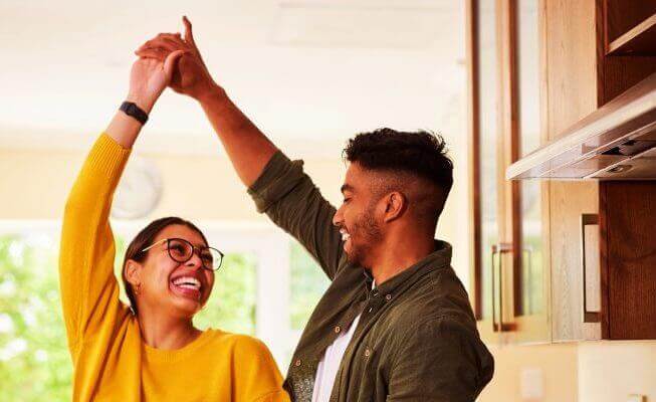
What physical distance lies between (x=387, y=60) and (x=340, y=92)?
2.32 ft

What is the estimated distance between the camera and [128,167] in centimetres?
629

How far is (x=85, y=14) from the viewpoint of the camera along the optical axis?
155 inches

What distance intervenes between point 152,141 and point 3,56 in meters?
1.90

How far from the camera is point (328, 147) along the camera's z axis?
6.56 meters

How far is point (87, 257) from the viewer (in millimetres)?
2045

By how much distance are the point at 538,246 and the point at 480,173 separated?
584mm

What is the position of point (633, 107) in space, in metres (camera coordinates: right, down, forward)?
(0.38, -0.12, 1.27)

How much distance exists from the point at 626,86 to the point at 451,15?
2157 mm

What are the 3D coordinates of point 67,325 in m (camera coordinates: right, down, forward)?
(-0.54, 0.26, 2.10)

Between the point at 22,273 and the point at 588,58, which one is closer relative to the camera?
the point at 588,58

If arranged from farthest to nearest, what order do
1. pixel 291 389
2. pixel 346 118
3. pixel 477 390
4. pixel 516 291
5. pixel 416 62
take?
pixel 346 118
pixel 416 62
pixel 516 291
pixel 291 389
pixel 477 390

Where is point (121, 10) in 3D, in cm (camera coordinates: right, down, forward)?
(-79, -73, 389)

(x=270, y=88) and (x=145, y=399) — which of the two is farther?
(x=270, y=88)

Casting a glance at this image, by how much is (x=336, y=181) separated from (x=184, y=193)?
982mm

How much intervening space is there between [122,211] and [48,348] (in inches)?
50.0

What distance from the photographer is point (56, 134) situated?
20.5 ft

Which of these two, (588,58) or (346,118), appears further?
(346,118)

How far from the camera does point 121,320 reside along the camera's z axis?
217 centimetres

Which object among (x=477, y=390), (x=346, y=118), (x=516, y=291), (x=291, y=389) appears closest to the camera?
(x=477, y=390)

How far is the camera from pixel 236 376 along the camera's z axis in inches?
83.4

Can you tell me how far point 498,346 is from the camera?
8.45 feet

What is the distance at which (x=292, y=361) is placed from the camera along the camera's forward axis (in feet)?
6.50
